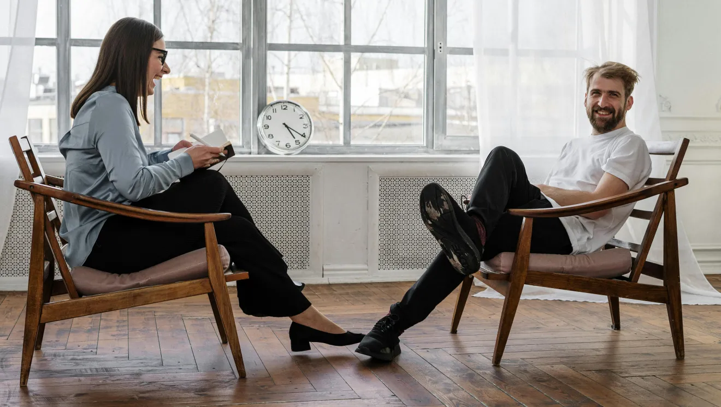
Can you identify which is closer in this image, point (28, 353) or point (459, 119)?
point (28, 353)

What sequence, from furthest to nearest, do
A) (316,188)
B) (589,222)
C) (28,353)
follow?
(316,188)
(589,222)
(28,353)

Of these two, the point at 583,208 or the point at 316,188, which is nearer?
the point at 583,208

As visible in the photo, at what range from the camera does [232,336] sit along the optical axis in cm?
211

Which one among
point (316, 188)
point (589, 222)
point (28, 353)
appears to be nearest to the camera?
point (28, 353)

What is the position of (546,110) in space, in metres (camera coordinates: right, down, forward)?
(1.03, -0.52, 3.85)

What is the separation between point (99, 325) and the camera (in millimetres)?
2814

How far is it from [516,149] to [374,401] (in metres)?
2.22

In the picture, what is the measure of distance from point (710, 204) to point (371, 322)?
2.44m

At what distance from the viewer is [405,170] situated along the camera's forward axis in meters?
3.91

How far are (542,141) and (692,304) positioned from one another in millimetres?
1135

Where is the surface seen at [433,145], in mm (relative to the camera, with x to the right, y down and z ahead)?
(441, -346, 4176)

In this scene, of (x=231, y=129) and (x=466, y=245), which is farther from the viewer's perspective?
(x=231, y=129)

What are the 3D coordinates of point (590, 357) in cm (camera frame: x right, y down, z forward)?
(80, 53, 241)

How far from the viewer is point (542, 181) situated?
383cm

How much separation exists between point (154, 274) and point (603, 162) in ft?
5.49

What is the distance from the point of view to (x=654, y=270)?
256 centimetres

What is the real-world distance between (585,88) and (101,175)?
2709mm

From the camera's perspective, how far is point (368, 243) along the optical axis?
12.8 feet

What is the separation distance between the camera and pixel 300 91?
404 cm

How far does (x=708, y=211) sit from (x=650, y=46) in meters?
1.10

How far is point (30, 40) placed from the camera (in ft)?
11.4

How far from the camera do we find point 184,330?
2.74 metres
